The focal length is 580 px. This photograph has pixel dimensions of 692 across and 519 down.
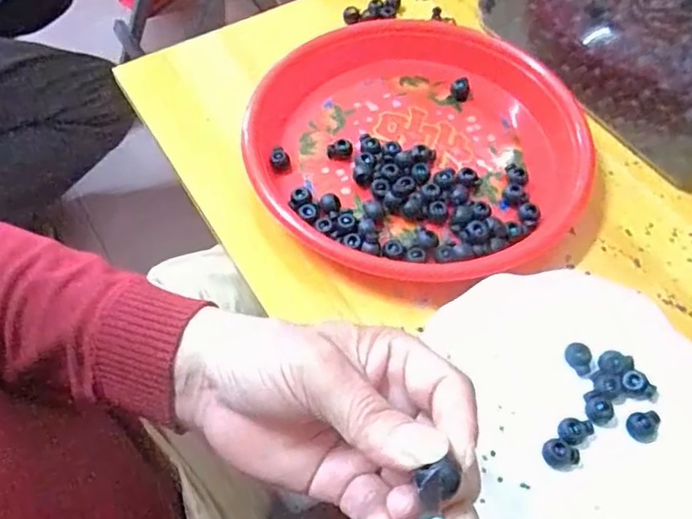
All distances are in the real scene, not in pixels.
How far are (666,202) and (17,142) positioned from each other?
0.781 metres

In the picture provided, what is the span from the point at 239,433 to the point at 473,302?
7.27 inches

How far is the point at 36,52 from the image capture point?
0.759m

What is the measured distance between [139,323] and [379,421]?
14.0 centimetres

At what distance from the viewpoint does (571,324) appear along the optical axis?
37.4cm

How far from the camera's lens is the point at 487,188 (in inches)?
17.54

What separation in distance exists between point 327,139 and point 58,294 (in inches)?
9.92

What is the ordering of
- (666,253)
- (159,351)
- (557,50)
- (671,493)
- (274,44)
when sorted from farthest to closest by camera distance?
(274,44)
(557,50)
(666,253)
(671,493)
(159,351)

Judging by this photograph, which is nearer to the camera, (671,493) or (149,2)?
(671,493)

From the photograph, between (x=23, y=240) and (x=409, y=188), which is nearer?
(x=23, y=240)

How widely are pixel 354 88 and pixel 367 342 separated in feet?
1.035

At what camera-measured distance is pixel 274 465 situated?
10.05 inches

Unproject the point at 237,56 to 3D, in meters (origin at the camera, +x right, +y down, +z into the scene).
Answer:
(-0.100, -0.185, 0.535)

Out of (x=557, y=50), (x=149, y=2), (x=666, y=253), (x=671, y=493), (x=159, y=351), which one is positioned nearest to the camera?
(x=159, y=351)

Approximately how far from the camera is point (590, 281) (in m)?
0.380

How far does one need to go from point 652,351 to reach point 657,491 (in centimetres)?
8.3

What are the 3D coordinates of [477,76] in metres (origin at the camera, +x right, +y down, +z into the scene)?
(0.111, -0.155, 0.503)

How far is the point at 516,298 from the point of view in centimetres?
38.0

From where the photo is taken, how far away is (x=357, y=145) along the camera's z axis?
456 mm

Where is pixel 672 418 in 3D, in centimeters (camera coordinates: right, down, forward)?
(19.0, 9.3, 34.5)

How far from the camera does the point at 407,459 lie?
199 millimetres

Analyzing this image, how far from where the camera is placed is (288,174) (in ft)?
1.466
